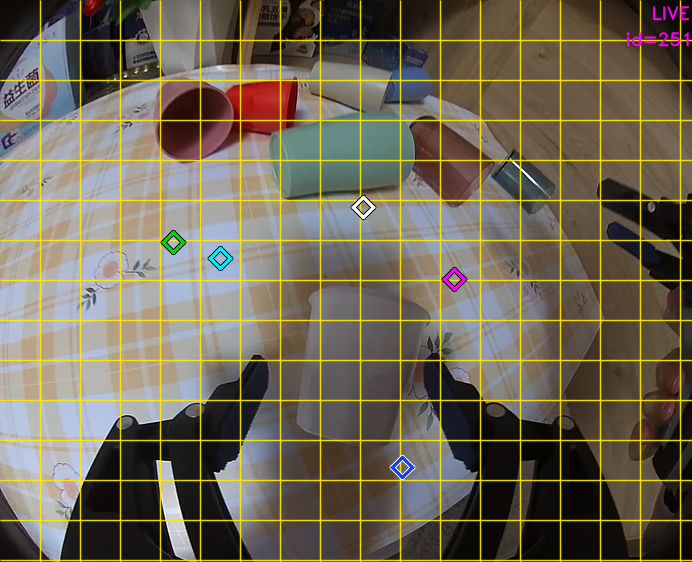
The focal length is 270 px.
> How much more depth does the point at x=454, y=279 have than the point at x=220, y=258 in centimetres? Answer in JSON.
{"value_cm": 5.6}
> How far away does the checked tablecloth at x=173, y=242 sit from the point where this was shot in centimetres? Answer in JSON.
{"value_cm": 15.7}
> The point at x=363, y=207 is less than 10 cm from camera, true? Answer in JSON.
{"value": false}
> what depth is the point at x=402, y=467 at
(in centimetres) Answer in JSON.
{"value_cm": 13.8}
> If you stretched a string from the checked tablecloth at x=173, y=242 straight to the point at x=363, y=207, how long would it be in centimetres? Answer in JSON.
{"value_cm": 15.6}
